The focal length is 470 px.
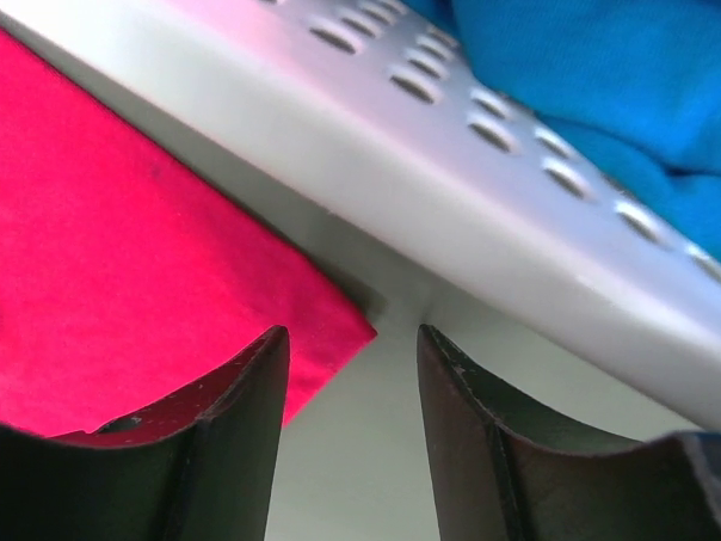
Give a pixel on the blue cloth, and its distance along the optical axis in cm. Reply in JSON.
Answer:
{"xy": [603, 65], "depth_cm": 6.8}

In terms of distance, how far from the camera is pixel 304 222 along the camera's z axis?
0.14 m

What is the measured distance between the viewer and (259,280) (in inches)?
6.12

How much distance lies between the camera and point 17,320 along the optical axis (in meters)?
0.18

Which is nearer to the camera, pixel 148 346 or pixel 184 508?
pixel 184 508

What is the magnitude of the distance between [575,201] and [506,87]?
2.7 cm

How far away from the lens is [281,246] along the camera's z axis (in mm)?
149

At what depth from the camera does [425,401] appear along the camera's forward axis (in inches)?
5.26

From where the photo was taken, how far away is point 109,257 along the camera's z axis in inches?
6.39

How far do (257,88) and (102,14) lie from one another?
16 mm

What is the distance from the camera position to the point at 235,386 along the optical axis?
0.09 metres

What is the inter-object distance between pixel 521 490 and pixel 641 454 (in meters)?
0.02

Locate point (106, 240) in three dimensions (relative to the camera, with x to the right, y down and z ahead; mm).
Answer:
(-87, -10, 159)

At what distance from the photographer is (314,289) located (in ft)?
0.50

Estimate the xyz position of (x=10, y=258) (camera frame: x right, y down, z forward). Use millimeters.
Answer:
(-127, -4, 169)

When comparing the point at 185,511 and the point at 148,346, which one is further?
the point at 148,346

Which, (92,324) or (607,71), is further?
(92,324)

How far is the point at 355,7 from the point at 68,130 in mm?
117
